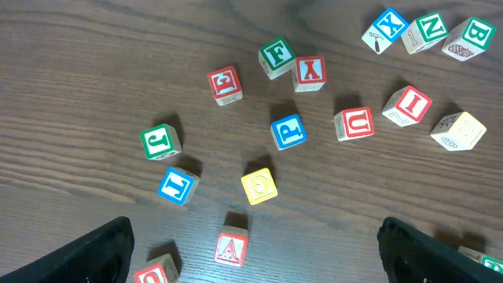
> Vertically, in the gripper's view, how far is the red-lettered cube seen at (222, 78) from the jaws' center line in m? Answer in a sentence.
In the wrist camera image, the vertical offset of the red-lettered cube seen at (222, 78) from the gripper's pointing line is 0.013 m up.
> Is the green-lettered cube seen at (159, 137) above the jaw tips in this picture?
Yep.
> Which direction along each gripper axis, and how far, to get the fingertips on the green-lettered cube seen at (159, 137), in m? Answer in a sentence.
Measured from the fingertips in the gripper frame, the green-lettered cube seen at (159, 137) lies 0.097 m to the left, 0.040 m down and 0.170 m forward.
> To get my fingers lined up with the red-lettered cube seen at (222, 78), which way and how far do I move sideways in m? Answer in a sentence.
Relative to the jaws, the side-to-side position of the red-lettered cube seen at (222, 78) is 0.032 m to the left.
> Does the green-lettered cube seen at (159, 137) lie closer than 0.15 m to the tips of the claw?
Nope
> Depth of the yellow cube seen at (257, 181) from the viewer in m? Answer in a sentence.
By my estimate, the yellow cube seen at (257, 181) is 0.262 m from the camera.
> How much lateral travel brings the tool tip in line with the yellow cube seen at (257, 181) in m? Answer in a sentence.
Lining my fingers up with the yellow cube seen at (257, 181) takes a sideways move of 0.005 m to the right.
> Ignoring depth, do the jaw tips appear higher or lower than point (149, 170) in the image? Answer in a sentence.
The jaw tips are lower in the image.
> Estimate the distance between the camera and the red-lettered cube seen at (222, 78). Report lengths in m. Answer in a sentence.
Measured from the camera, the red-lettered cube seen at (222, 78) is 0.272 m away.
